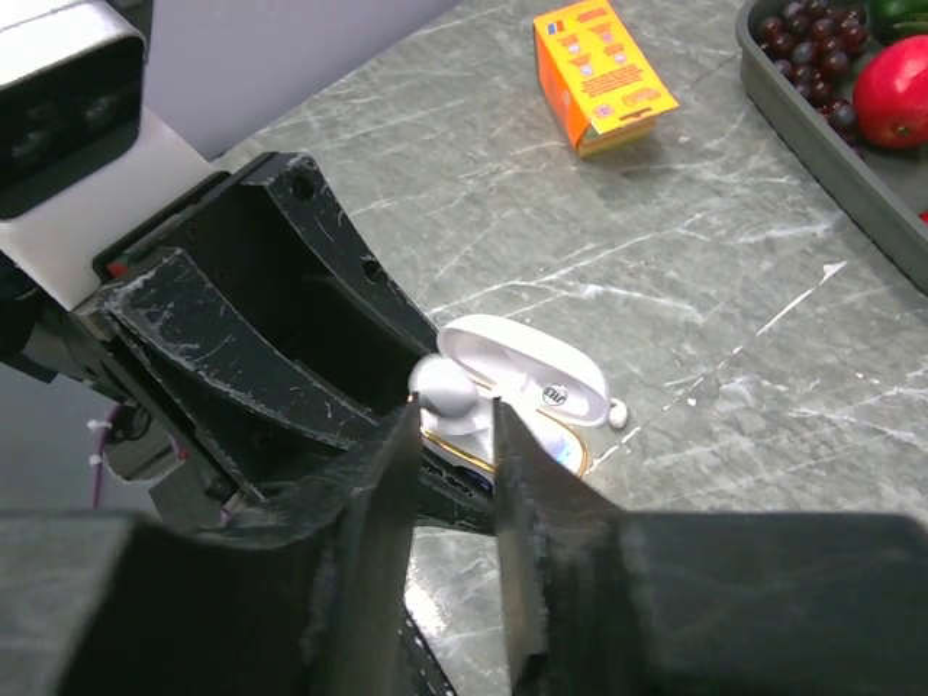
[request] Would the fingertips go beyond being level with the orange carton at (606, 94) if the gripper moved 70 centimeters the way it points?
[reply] Yes
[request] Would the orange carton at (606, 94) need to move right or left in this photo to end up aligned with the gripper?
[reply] Left
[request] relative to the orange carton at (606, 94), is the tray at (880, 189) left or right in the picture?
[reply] Right
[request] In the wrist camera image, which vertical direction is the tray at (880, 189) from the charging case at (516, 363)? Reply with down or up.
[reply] Up
